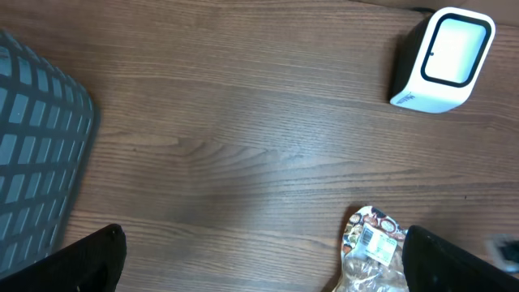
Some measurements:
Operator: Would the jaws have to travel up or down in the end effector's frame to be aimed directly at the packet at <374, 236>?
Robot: down
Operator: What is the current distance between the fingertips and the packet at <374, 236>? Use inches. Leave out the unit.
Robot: 13.6
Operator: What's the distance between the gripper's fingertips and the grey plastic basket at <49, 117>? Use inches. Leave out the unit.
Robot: 11.3
